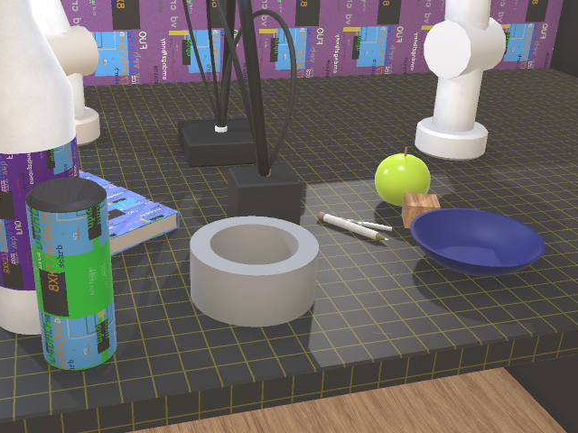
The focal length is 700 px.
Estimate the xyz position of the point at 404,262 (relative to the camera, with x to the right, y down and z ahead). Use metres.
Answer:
(0.111, 0.045, 0.681)

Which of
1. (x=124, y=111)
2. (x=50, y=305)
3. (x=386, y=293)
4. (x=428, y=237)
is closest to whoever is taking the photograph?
(x=50, y=305)

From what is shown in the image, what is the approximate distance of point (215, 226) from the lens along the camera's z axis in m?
0.62

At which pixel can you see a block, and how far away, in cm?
(417, 206), 74.0 cm

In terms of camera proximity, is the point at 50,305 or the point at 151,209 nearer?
the point at 50,305

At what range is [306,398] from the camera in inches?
20.88

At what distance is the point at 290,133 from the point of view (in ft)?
3.37

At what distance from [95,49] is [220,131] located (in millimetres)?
200

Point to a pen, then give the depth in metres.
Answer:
(350, 226), 0.734 metres

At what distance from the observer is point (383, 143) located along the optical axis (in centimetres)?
100.2

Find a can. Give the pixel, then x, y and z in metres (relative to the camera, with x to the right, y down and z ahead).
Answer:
[72,272], at (-0.145, 0.038, 0.465)

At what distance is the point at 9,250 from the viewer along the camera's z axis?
0.51m

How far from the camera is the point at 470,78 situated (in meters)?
0.92

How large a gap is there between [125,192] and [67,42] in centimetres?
26.0

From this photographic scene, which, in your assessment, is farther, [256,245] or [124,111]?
[124,111]

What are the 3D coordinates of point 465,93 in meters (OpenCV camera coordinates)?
(0.232, -0.162, 0.931)

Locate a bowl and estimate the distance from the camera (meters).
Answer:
(477,241), 0.720 meters

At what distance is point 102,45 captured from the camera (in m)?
1.20

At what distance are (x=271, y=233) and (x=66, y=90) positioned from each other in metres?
0.23

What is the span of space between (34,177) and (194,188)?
13.30 inches

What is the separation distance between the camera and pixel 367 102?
1197 mm
